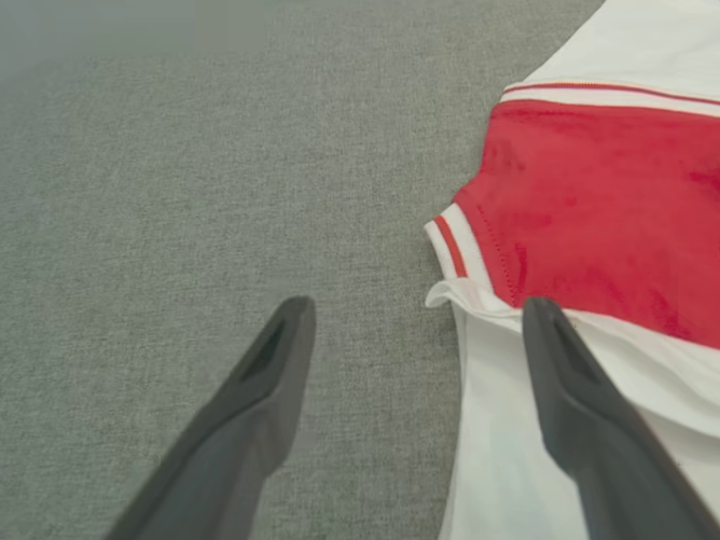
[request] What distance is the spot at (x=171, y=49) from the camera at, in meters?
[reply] 0.324 m
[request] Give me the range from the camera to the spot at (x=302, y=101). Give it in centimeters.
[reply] 26.4 cm
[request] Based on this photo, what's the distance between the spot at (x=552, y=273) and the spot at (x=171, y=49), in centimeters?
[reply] 26.7 cm
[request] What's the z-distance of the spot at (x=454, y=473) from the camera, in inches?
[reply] 5.9 in
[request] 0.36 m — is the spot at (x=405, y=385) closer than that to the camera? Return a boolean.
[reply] True
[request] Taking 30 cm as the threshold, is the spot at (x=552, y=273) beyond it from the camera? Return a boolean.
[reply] False
